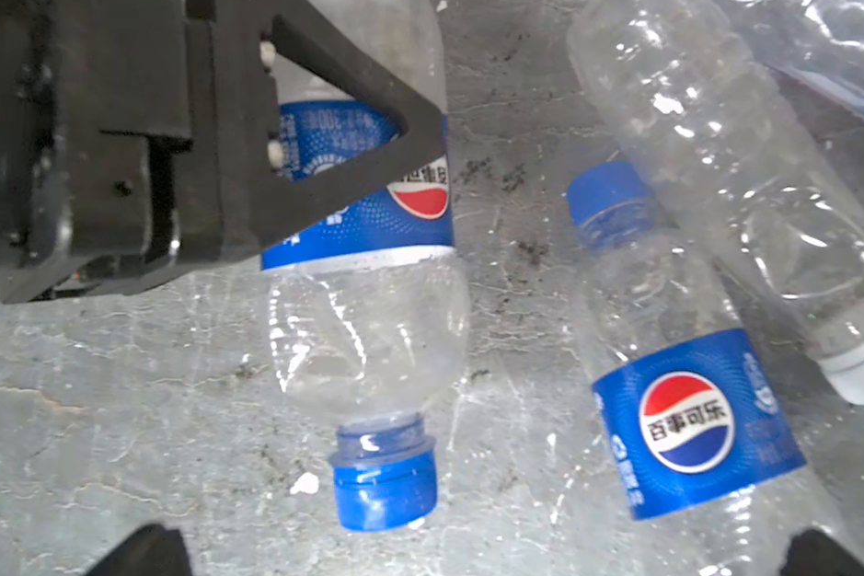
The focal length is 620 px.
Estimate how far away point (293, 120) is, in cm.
16.6
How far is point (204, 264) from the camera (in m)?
0.123
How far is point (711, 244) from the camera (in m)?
0.210
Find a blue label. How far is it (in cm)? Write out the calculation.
Location: (690, 407)
Edges: (613, 452), (772, 393)
Size in pixels = sqrt((772 - 613)**2 + (452 - 393)**2) = 170 px
Physical size ~ 5.2 cm
Distance from the camera = focal length * physical size / size in pixels = 620 * 5.2 / 170 = 19.0 cm
